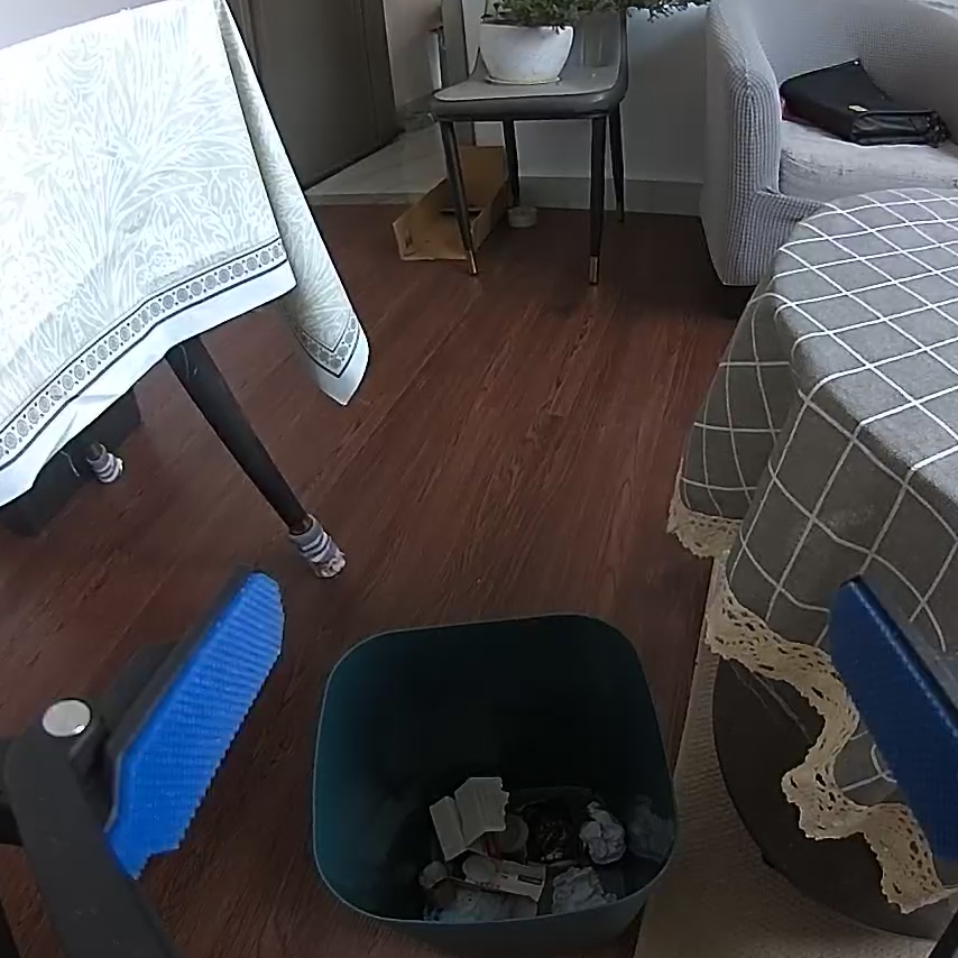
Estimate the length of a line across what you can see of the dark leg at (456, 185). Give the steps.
Real size ≈ 37.2 cm
Opposite edges: (445, 120), (473, 274)
Size in the image = √((473 - 445)² + (274 - 120)²) = 157 px
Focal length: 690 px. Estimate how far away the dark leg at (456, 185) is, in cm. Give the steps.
Depth = focal length × real size / size in the image = 690 × 37.2 / 157 = 163.5 cm
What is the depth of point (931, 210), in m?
0.466
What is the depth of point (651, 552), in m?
0.892
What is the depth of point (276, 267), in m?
0.583
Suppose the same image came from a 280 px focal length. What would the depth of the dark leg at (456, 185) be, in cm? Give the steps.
Depth = focal length × real size / size in the image = 280 × 37.2 / 157 = 66.3 cm
